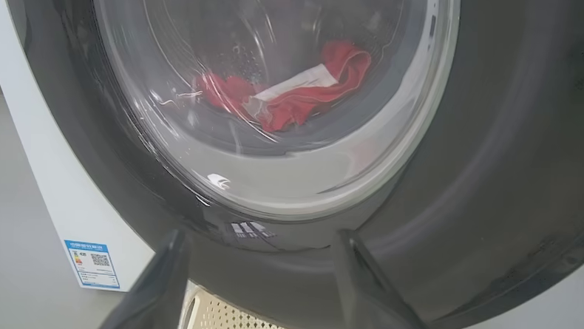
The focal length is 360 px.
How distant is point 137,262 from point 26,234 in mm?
356

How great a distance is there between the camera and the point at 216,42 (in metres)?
0.430

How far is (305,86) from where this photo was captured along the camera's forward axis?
0.462m

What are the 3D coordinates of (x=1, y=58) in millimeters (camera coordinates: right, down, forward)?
(-301, -111, 347)

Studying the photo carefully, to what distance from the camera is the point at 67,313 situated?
57.1 centimetres

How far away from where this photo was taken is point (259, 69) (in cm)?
45.7

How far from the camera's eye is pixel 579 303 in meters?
0.685

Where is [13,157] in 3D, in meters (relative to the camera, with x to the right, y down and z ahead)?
(-0.754, -0.021, 0.909)

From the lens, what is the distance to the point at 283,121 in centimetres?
46.6

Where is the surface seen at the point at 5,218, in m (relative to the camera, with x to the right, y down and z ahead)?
(-0.634, 0.119, 0.734)

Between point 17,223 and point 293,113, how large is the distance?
67.8 cm

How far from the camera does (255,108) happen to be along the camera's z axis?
1.533ft

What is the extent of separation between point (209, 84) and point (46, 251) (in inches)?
20.56

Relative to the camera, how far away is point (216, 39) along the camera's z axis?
428mm

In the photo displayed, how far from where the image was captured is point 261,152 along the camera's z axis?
0.426m
